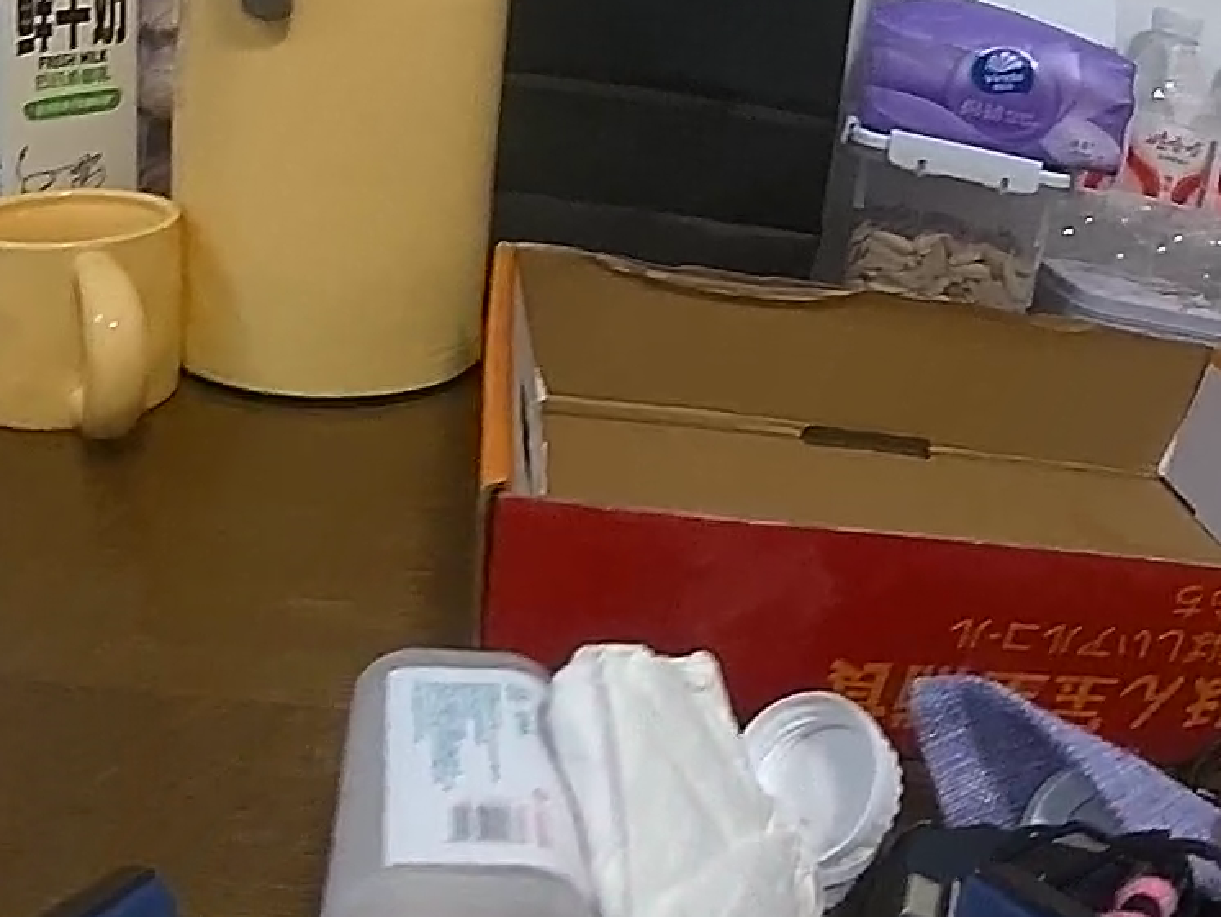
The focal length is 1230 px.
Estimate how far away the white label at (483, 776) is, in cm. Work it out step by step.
Physical size: about 2.9 cm
Endpoints: (387, 776), (557, 776)
Size in pixels = 557 - 387 = 170 px
Distance from the camera = focal length * physical size / size in pixels = 1230 * 2.9 / 170 = 21.0 cm
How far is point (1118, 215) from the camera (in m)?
0.662
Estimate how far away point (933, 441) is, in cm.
52.4
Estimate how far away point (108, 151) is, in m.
0.543
